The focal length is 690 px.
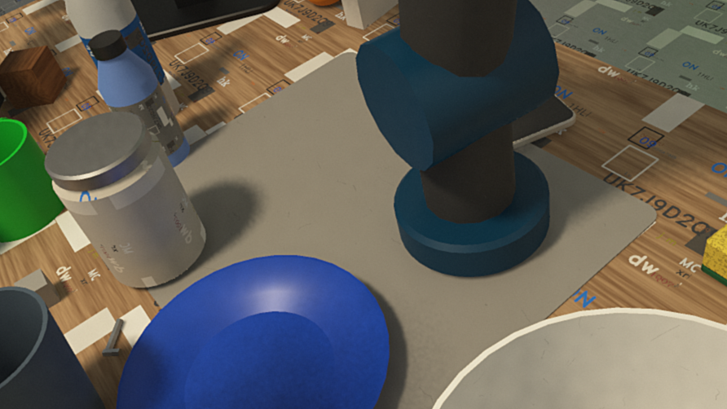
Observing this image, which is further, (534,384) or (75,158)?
(75,158)

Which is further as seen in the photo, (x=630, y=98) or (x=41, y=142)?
(x=41, y=142)

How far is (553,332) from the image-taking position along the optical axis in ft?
1.133

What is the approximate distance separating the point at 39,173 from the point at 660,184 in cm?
54.6

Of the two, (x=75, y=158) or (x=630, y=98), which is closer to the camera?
(x=75, y=158)

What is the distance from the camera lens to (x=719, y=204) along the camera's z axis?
0.519 meters

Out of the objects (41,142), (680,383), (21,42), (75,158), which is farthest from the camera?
(21,42)

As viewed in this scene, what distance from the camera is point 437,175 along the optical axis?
0.482 metres

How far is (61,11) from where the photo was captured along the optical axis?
39.90 inches

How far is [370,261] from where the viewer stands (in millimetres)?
544

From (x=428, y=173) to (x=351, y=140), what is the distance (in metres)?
0.183

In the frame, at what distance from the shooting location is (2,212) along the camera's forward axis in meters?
0.630

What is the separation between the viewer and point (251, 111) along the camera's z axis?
72.8cm

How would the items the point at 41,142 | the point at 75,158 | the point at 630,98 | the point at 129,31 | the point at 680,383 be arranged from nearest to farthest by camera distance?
the point at 680,383 → the point at 75,158 → the point at 630,98 → the point at 129,31 → the point at 41,142

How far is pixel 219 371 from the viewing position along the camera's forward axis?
493mm

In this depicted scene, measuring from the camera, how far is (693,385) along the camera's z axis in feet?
1.172

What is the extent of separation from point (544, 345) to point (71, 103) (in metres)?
0.667

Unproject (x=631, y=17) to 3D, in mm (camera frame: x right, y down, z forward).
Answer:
(906, -633, 2336)

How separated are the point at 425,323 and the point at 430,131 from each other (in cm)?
15.3

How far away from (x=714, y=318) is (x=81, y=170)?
443 mm

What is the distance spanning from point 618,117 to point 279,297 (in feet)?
1.100

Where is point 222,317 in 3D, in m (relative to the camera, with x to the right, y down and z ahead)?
(-0.107, 0.086, 0.524)

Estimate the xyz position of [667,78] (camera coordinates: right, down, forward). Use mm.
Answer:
(914, -378, 2072)
